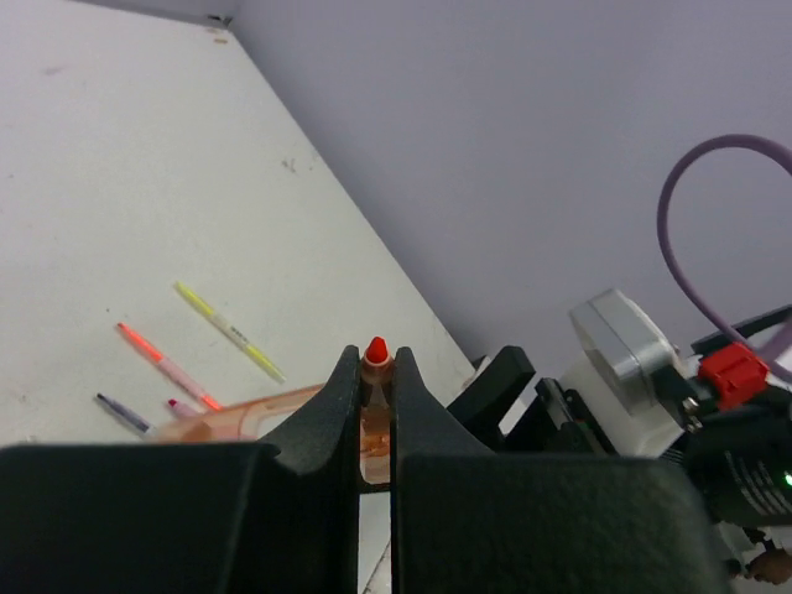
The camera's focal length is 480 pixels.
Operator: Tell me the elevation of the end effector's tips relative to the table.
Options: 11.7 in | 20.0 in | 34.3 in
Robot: 11.7 in
